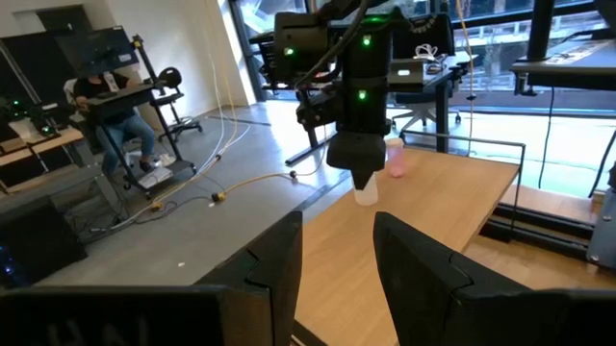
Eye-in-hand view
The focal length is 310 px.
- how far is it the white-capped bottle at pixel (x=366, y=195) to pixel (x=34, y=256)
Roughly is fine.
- 2.7 meters
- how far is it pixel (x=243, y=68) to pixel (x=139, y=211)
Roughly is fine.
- 2.9 meters
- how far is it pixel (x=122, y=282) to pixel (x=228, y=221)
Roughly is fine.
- 0.8 meters
